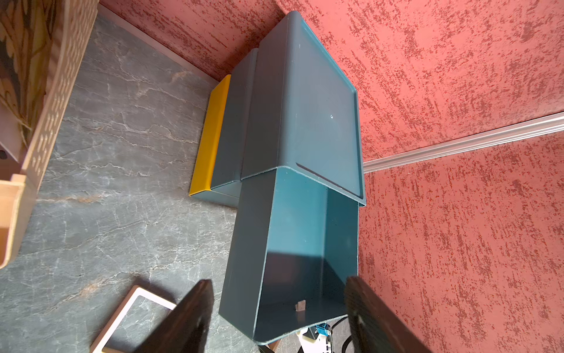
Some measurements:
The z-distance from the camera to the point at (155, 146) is 12.4 inches.
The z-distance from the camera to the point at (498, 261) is 20.8 inches.
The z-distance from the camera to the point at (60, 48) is 7.0 inches.
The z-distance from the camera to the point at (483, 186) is 22.9 inches.
